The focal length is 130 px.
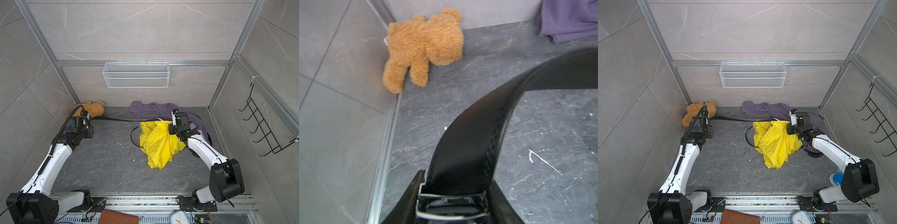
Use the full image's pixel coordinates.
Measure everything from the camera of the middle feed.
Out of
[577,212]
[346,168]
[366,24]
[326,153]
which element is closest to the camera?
[577,212]

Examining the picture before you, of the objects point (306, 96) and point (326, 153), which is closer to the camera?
point (306, 96)

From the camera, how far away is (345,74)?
1.014 feet

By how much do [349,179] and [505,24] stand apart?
0.605 m

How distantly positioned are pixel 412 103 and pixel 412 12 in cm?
28.7

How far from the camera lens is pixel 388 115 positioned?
1.459ft

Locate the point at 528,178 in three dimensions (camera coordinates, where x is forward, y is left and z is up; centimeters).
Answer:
(26.2, -16.8, -13.0)

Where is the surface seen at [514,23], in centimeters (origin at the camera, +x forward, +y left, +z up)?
(38.5, -21.3, 26.9)

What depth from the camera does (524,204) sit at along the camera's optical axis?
252 mm

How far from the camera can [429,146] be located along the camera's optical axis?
334 millimetres

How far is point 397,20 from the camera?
44.3 cm

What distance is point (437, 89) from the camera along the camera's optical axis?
380 millimetres

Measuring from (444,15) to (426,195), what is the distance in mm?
373

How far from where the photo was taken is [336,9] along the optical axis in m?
0.287

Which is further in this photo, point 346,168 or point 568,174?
point 346,168

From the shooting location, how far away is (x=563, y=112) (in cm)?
28.0

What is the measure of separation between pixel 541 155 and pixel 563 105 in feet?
0.407
